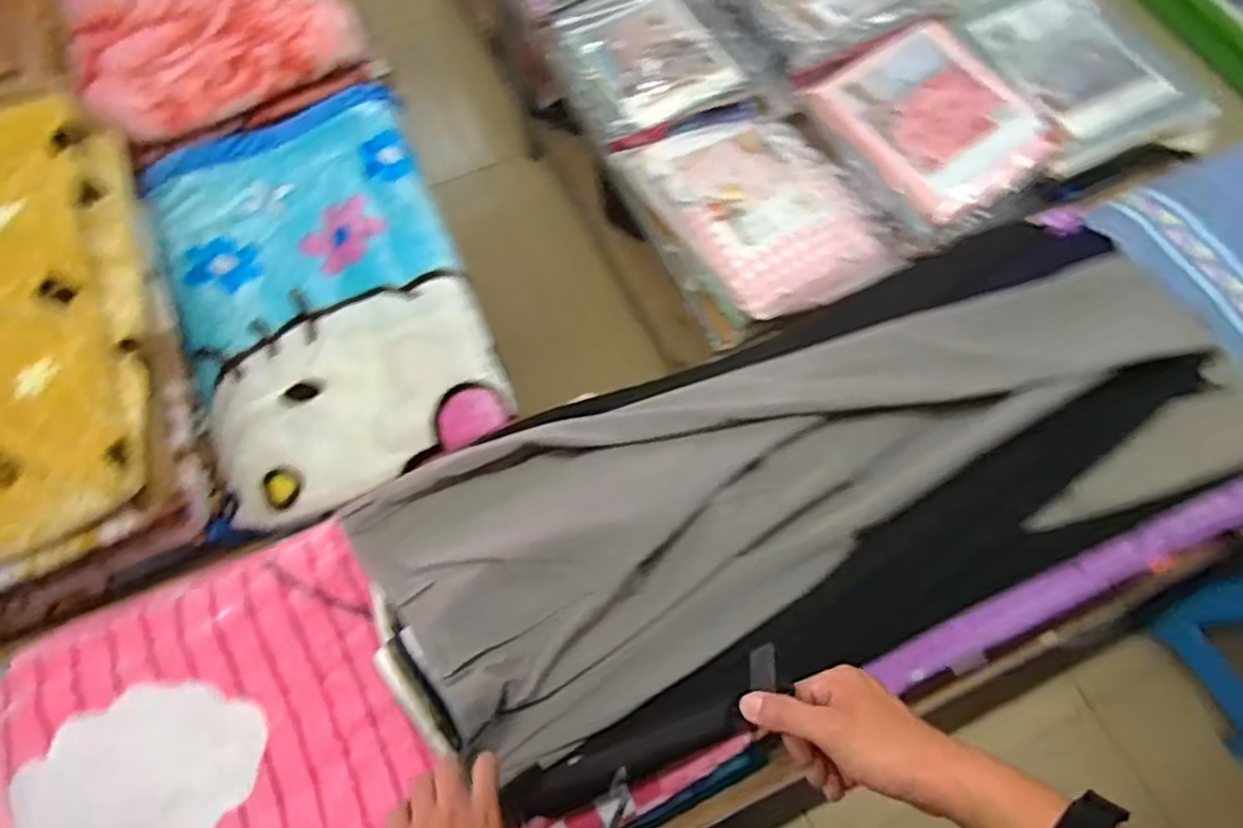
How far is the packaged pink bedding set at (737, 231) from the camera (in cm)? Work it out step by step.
Edges: (701, 122), (813, 308)
True size ≈ 35.6 cm
Apparent size = √((813 − 701)² + (308 − 122)²) = 217 px
Focal length ≈ 730 px
Depth = focal length × true size / apparent size = 730 × 35.6 / 217 = 119.8 cm
